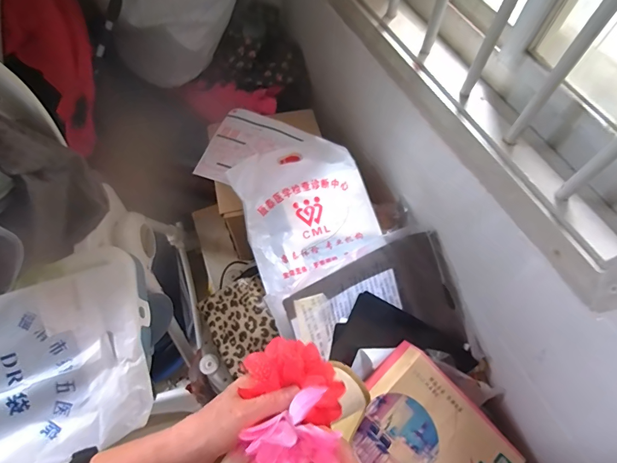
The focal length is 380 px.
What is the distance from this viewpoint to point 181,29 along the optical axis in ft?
3.24

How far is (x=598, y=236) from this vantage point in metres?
0.58

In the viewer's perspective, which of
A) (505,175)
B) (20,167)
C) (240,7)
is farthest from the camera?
(240,7)

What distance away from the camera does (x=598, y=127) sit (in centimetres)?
59.1

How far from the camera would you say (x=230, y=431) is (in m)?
0.36

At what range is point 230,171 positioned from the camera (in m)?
0.96

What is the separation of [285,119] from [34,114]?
2.032ft

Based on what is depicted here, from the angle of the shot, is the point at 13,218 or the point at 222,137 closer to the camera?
the point at 13,218

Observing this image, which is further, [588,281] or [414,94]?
[414,94]

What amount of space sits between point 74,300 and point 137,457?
37.5 cm

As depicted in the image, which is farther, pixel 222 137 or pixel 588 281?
pixel 222 137

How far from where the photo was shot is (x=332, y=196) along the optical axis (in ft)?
3.14

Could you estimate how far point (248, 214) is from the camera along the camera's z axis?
91.5 cm

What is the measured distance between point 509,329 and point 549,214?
54.7 centimetres

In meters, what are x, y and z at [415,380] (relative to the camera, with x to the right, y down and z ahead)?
(0.244, 0.337, 0.855)

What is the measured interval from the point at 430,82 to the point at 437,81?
0.044ft

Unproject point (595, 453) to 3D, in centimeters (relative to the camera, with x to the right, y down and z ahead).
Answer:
(65.2, 50.4, 85.6)

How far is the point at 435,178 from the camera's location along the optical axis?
3.351 ft

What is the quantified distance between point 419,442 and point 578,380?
42.5 centimetres

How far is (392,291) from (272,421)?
0.63 meters

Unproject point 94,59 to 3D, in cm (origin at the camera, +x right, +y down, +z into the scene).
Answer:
(-52.1, -41.9, 91.8)

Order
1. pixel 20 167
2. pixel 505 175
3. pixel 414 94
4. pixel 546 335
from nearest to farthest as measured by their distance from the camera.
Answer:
pixel 20 167, pixel 505 175, pixel 414 94, pixel 546 335

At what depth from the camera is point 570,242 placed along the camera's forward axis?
0.61 meters
